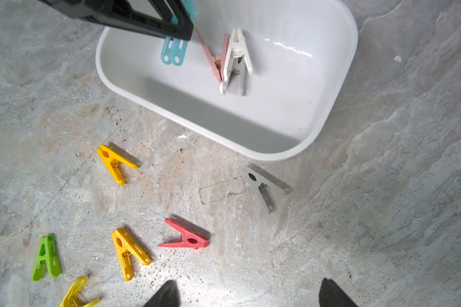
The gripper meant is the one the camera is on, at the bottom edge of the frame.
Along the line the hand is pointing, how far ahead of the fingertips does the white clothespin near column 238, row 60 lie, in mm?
223 millimeters
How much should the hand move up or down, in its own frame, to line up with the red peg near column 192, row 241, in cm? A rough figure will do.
Down by 7 centimeters
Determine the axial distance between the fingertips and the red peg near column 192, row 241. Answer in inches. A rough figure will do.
4 inches
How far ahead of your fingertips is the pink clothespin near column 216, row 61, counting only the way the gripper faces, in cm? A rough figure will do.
22 centimeters
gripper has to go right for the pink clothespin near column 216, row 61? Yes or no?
No
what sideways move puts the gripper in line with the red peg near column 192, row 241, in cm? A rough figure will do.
Left by 6 centimeters
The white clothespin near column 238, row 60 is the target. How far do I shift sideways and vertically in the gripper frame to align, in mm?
Left by 9 millimeters / up by 97 millimeters
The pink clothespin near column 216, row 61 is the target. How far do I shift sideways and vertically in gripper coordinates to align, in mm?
Left by 37 millimeters / up by 96 millimeters
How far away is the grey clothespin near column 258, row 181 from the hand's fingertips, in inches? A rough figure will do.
5 inches
